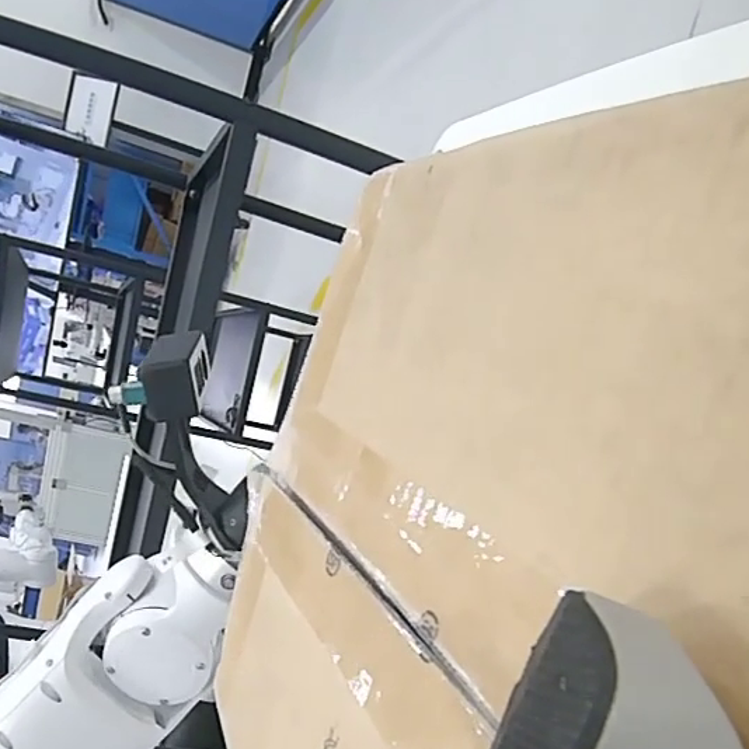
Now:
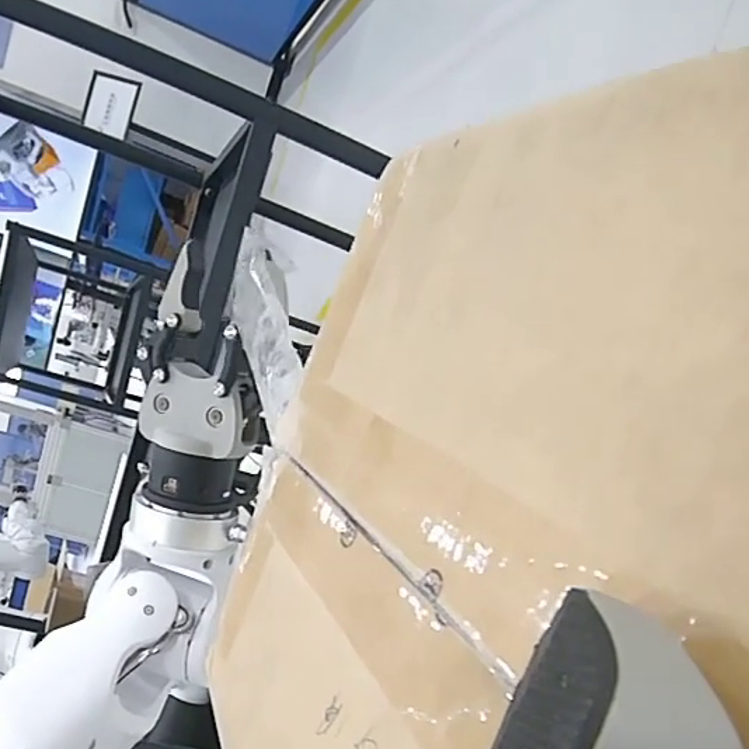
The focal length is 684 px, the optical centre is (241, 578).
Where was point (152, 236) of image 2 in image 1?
[141, 232]
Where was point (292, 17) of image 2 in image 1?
[269, 1]
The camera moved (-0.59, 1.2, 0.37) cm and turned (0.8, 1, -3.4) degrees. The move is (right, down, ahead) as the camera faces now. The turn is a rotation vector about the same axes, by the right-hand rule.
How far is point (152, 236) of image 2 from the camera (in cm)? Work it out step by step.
Match in image 1: (141, 232)
Lens distortion: too large to triangulate
Depth by eye ≈ 333.3 cm
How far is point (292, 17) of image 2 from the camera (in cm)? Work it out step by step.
Match in image 1: (269, 1)
Lens distortion: too large to triangulate
Depth by eye ≈ 336.2 cm
